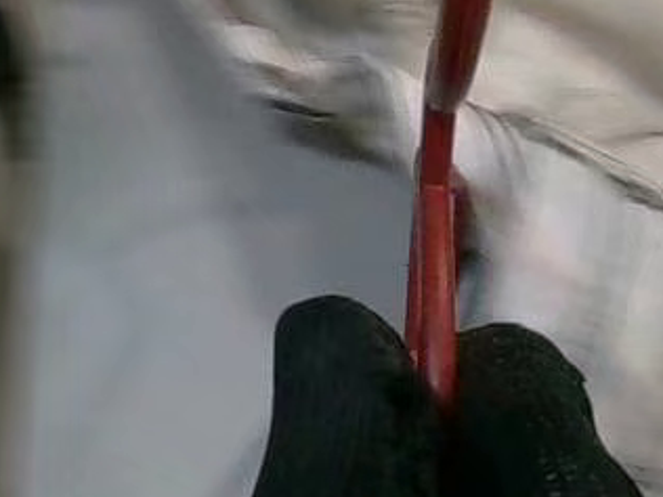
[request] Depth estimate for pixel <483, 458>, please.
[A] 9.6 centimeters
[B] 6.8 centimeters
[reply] [B]
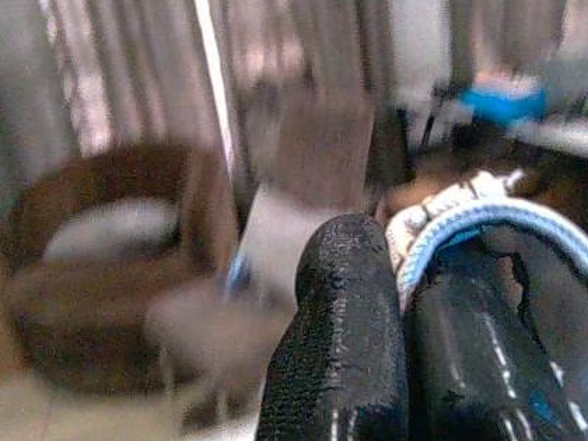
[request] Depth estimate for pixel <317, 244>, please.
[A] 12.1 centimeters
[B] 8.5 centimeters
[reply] [B]
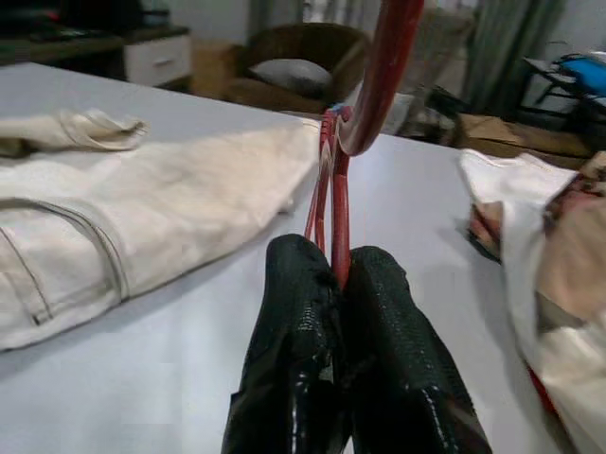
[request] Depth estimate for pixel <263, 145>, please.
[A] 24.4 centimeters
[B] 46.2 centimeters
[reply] [B]
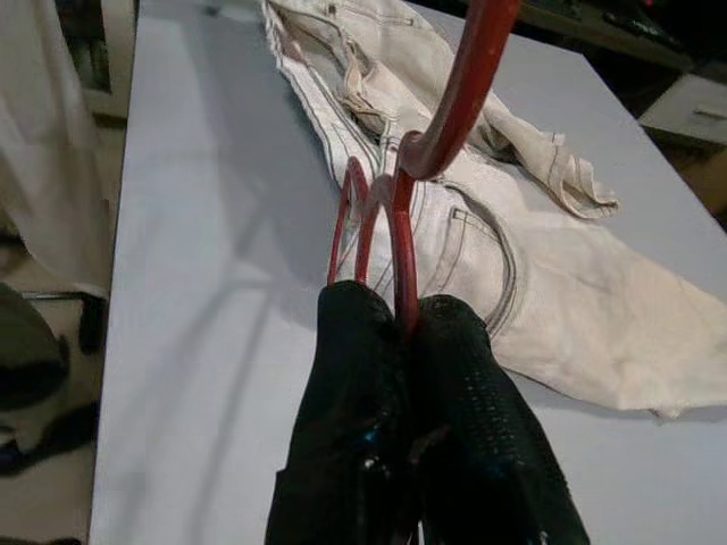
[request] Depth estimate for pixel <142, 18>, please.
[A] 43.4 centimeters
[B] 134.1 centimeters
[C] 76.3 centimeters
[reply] [A]
